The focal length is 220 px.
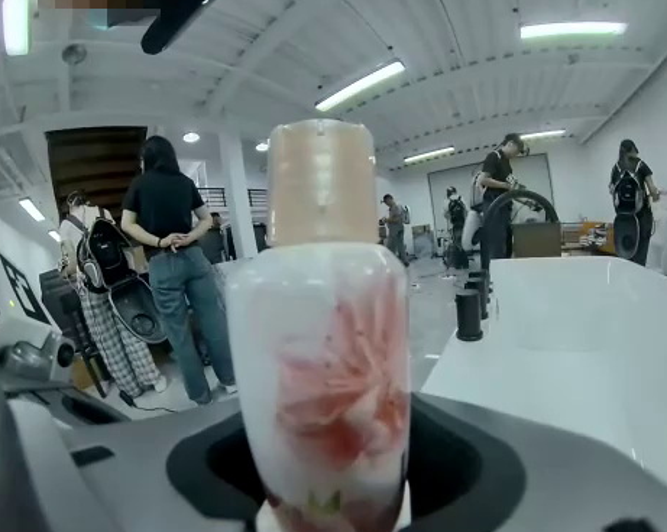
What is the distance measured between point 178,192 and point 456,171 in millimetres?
6172

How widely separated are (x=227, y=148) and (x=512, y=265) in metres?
3.45

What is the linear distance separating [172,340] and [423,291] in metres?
2.75

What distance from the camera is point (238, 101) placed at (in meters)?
2.56

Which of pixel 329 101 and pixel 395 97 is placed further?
pixel 395 97

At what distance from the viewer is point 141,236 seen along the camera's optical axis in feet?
3.15

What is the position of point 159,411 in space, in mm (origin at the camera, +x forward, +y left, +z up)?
(1067, 1183, -945)

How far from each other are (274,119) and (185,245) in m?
3.11

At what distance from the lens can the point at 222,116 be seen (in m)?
2.63

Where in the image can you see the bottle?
(323, 380)

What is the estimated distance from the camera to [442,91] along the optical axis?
2780 millimetres

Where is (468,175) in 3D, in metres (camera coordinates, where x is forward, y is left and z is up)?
(5.029, -3.503, 2.445)

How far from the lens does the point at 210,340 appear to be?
3.963 feet

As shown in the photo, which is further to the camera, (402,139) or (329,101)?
(402,139)

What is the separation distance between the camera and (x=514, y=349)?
269 millimetres

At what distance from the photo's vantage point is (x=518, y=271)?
949 mm

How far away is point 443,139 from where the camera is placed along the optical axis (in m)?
4.25

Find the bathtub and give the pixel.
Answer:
[628,349]

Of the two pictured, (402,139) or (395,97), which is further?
(402,139)
